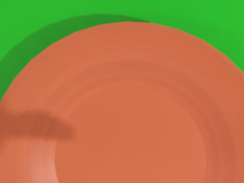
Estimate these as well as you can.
Q1. What's the camera depth reading for the plate seen at (132, 163)?
Options: 1.43 m | 0.22 m | 0.77 m | 0.42 m
A1. 0.22 m

Q2. From where this photo was taken, how far away is the point at (46, 98)?
Options: 0.08 m | 0.21 m | 0.13 m
A2. 0.21 m

Q3. Where along the depth axis is the point at (80, 113), counting from the camera?
Options: 0.11 m | 0.22 m | 0.16 m | 0.32 m
A3. 0.22 m

Q4. Can you estimate how far the plate seen at (132, 163) is from the point at (159, 74)?
Options: 0.06 m | 0.03 m
A4. 0.06 m

Q5. Find the distance between the point at (159, 74) and the camera.
Options: 0.32 m | 0.14 m | 0.21 m
A5. 0.21 m

Q6. At what distance from the camera does the point at (219, 95) appear?
Options: 0.21 m | 0.36 m
A6. 0.21 m

Q7. Depth of the point at (68, 94) from the viewer?
Options: 0.38 m | 0.07 m | 0.22 m | 0.13 m
A7. 0.22 m

Q8. How far away does the point at (47, 73) sit from the point where this was shot?
Options: 1.11 m | 0.21 m | 0.63 m | 0.36 m
A8. 0.21 m

